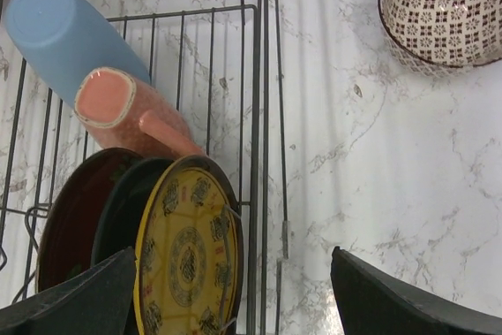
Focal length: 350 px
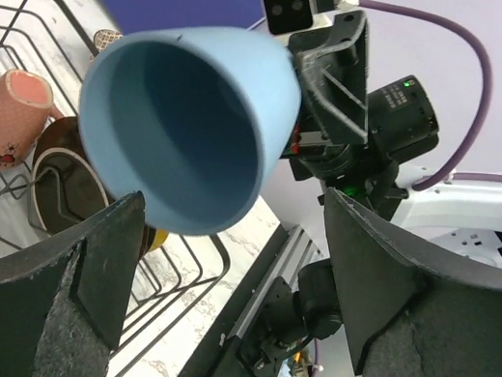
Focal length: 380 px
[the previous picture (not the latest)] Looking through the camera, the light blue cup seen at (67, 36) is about 22.8 centimeters away.
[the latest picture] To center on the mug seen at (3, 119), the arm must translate left.
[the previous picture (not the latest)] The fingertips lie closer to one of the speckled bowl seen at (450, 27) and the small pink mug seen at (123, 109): the small pink mug.
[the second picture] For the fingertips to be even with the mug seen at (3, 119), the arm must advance 15.9 centimeters.
